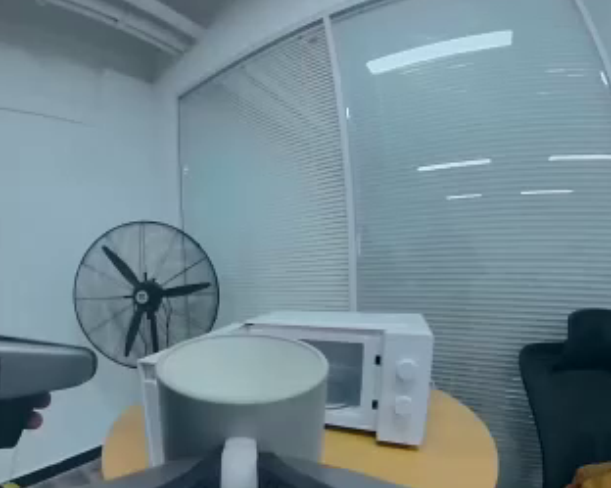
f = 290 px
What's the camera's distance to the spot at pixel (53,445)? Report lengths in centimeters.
101.1cm
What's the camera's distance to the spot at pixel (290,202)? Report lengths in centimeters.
143.7cm
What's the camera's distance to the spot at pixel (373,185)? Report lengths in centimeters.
126.0cm
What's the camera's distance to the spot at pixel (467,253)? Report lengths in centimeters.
107.3cm
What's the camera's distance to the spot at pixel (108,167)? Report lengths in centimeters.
160.7cm
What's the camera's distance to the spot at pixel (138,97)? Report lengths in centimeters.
186.3cm
